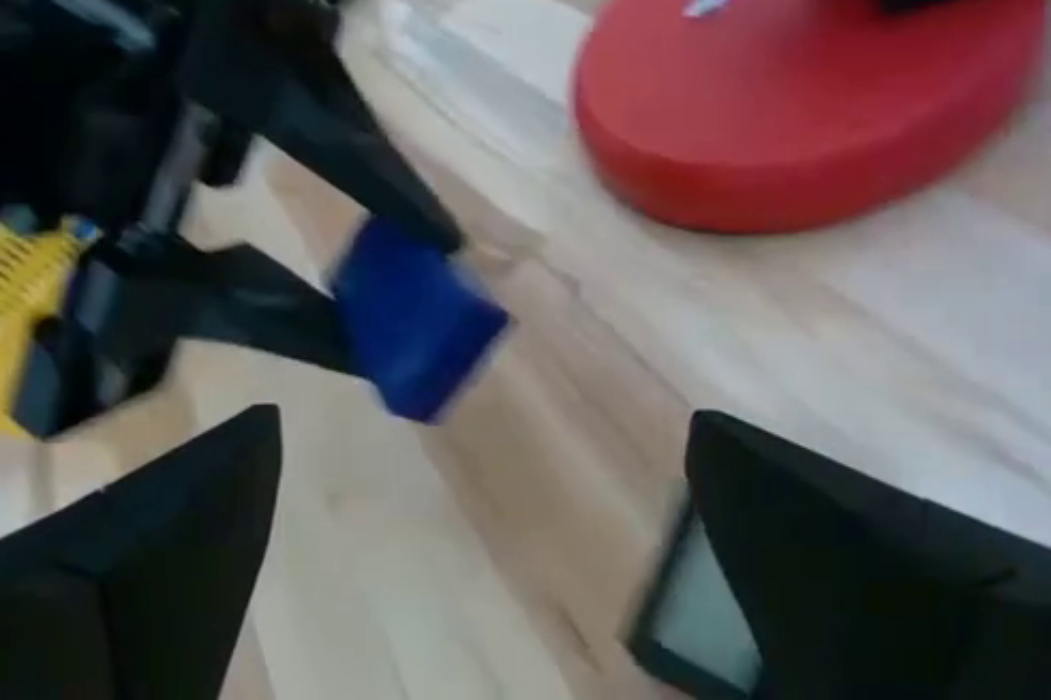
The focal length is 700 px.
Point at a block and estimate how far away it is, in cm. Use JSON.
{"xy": [416, 322], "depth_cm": 16.2}
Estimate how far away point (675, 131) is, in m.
0.23
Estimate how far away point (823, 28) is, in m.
0.22
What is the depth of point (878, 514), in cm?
7.0
